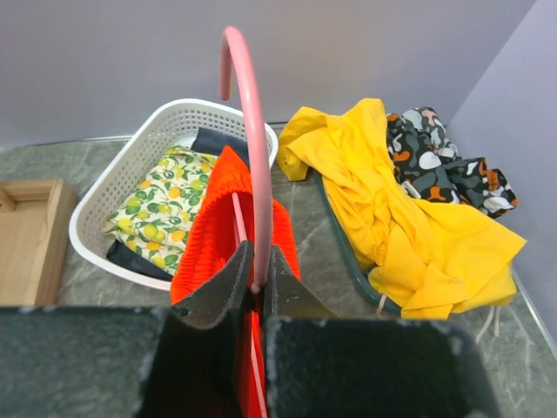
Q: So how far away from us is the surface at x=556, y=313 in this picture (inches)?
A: Around 23.2 inches
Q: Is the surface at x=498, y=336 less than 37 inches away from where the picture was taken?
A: Yep
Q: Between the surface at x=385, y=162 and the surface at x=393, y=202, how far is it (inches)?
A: Around 3.2 inches
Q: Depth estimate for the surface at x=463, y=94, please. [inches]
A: Around 29.2 inches
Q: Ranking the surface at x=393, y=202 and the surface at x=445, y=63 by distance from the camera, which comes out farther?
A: The surface at x=445, y=63
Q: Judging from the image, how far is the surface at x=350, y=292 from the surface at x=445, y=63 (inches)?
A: Around 19.0 inches
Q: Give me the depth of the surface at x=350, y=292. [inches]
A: Around 22.4 inches
